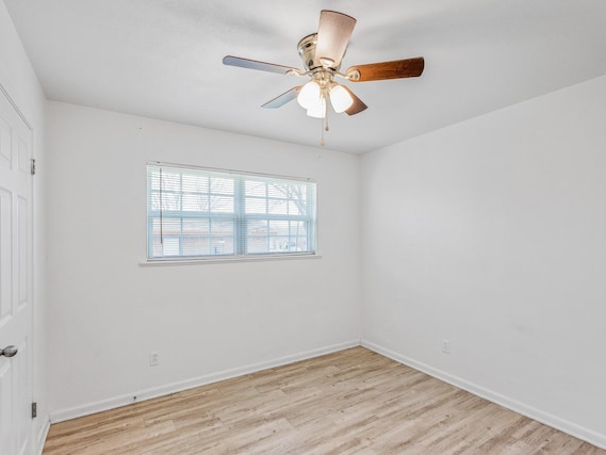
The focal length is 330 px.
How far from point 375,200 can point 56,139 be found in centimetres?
311

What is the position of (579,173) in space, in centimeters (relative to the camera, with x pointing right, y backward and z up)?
(193, -223, 38)

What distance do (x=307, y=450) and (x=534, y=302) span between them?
1.99m

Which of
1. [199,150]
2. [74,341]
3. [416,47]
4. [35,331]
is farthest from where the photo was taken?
[199,150]

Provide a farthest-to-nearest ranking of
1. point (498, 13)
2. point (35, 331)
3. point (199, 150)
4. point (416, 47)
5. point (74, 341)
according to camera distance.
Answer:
point (199, 150) > point (74, 341) > point (35, 331) > point (416, 47) > point (498, 13)

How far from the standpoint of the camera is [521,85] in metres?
2.25

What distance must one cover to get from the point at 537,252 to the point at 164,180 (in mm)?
3152

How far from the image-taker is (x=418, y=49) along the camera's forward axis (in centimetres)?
182

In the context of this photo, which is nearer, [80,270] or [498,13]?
[498,13]

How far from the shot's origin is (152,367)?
9.57ft

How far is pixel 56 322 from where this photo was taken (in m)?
2.58

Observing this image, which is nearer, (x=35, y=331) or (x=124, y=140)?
(x=35, y=331)

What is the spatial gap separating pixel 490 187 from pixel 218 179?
2498 mm

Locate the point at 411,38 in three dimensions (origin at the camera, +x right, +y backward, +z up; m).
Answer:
(0.57, -1.72, 0.99)

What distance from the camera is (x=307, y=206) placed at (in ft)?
12.8

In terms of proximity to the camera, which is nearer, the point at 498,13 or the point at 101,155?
the point at 498,13

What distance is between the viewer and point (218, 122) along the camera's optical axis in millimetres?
3016

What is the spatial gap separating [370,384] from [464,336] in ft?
3.23

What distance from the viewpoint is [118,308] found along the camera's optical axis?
279 cm

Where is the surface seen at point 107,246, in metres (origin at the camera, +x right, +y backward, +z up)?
(-1.60, -2.75, -0.16)

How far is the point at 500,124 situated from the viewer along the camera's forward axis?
2.68m

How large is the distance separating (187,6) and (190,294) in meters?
2.32

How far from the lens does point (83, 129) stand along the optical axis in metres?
2.67
